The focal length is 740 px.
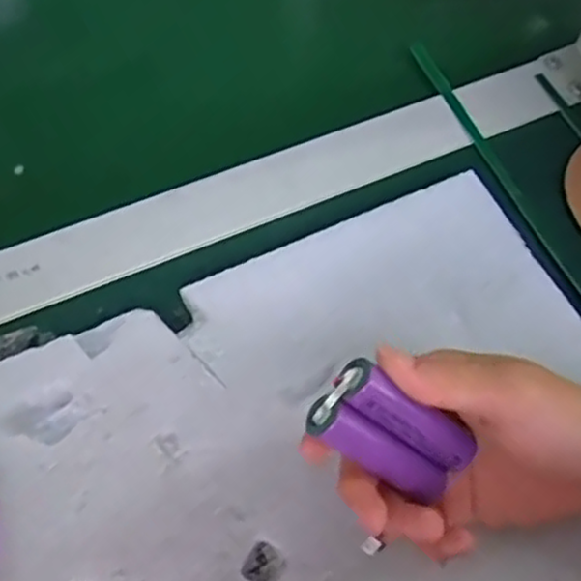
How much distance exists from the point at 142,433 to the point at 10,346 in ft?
0.28

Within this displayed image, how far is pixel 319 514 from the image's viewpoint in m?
0.33

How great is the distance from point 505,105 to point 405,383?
0.27 metres

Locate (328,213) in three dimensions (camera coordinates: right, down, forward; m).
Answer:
(0.021, -0.043, 0.410)

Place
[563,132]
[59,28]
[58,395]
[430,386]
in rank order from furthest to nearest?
[59,28] > [563,132] > [58,395] > [430,386]

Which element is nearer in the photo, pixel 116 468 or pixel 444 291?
pixel 116 468

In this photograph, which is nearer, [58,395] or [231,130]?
[58,395]

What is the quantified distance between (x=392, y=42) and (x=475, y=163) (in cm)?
33.6

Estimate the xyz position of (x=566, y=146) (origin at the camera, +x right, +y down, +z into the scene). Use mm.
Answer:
(166, -87, 438)

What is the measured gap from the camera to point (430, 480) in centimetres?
30.3

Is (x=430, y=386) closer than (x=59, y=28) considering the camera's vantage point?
Yes

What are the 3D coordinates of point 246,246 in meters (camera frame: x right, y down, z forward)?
(-0.024, -0.024, 0.396)

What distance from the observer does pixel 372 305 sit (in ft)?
1.24

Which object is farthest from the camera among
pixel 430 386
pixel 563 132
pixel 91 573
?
pixel 563 132

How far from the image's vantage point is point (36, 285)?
38.4 centimetres

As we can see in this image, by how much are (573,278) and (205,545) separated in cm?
23.1

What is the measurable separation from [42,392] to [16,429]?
0.02 m

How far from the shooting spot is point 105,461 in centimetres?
33.7

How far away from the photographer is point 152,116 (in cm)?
53.9

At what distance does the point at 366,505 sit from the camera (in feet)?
0.95

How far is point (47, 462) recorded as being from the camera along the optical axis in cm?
33.4

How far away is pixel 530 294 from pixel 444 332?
0.166 ft

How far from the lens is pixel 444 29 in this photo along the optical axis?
25.98 inches
